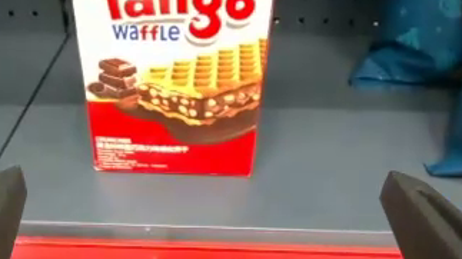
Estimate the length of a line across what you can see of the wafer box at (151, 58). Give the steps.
Real size ≈ 10.6 cm
Opposite edges: (80, 58), (266, 58)
Size in the image = 266 - 80 = 186 px
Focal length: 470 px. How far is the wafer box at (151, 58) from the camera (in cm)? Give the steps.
Depth = focal length × real size / size in the image = 470 × 10.6 / 186 = 26.8 cm
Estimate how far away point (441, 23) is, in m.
0.360
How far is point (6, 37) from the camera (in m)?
0.486
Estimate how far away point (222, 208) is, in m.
0.280
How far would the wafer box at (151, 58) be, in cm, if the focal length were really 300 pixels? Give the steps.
Depth = focal length × real size / size in the image = 300 × 10.6 / 186 = 17.1 cm
